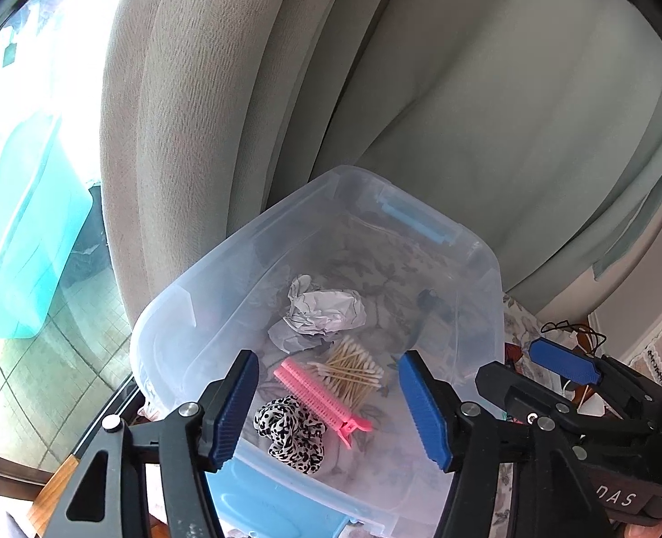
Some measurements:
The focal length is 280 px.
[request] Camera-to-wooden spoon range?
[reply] wooden spoon not found
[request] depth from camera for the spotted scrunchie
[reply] 20.1 centimeters
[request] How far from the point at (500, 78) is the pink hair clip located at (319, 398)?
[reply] 46.0 centimeters
